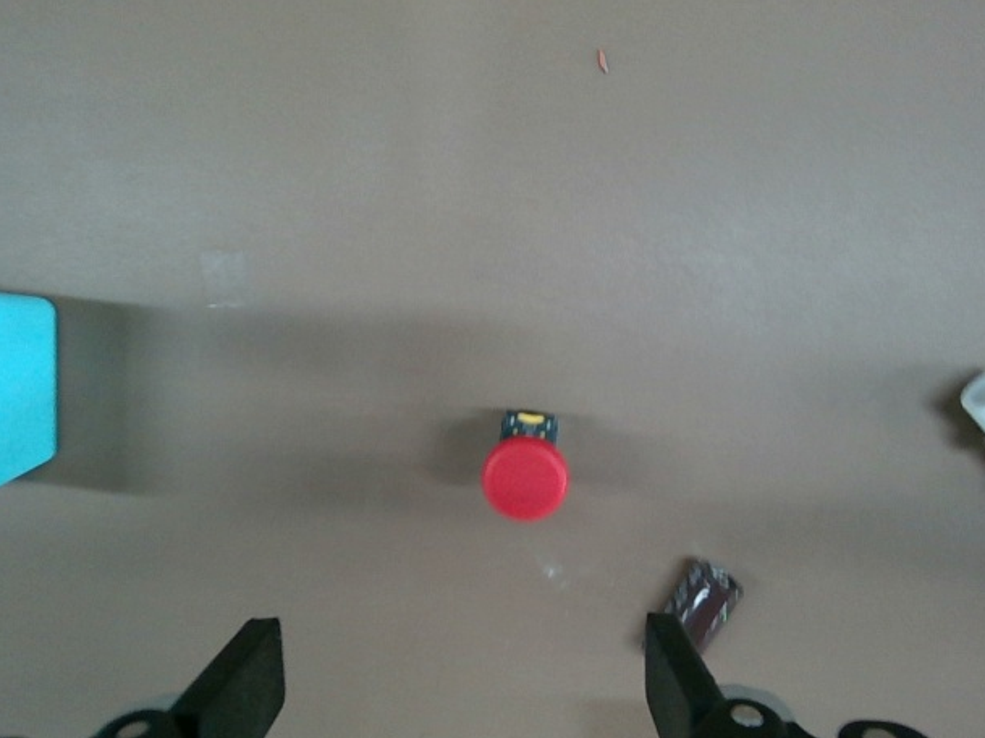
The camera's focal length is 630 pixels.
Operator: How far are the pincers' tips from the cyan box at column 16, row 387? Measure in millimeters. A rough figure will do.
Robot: About 296 mm
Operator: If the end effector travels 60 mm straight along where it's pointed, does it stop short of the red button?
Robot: Yes
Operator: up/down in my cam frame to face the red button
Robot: Up
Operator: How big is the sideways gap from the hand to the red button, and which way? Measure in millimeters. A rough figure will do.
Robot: 17 mm to the right
